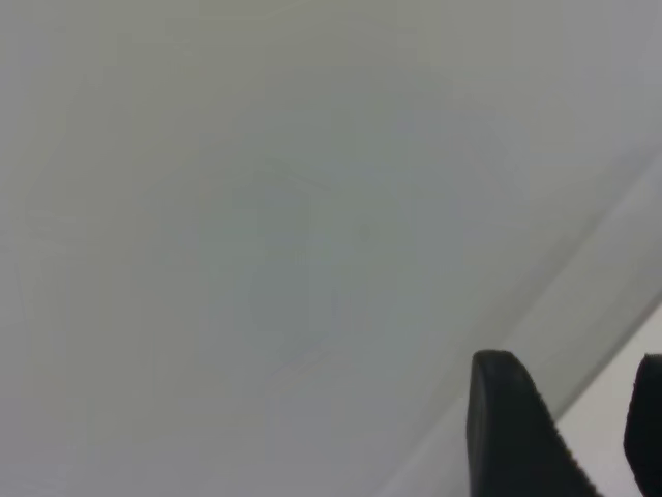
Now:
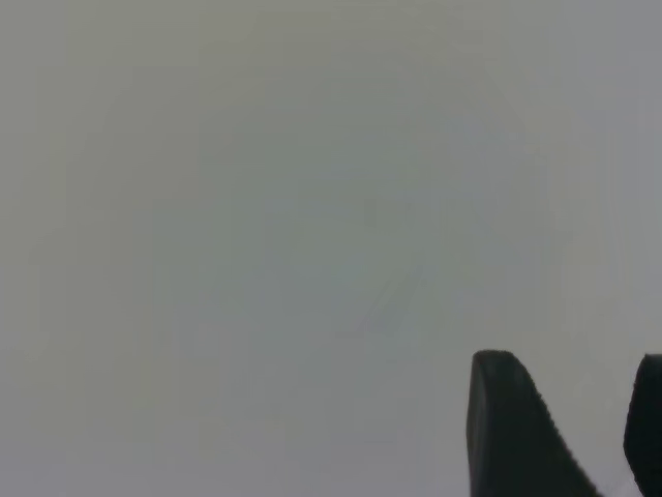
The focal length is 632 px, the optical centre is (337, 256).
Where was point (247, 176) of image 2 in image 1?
out of view
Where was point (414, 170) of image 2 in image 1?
out of view
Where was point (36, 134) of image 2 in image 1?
out of view
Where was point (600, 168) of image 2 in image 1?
out of view
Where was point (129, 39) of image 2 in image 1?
out of view
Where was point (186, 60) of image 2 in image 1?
out of view
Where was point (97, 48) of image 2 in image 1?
out of view
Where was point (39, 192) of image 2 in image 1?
out of view
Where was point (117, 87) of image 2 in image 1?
out of view
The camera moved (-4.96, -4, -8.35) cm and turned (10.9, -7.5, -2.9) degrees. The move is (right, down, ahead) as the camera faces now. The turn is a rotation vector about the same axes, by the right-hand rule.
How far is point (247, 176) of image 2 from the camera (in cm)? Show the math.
In image 1: out of view, so can't triangulate
Estimated depth ≈ 37.2 cm
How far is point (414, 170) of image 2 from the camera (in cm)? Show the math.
In image 1: out of view, so can't triangulate
Estimated depth ≈ 39.4 cm
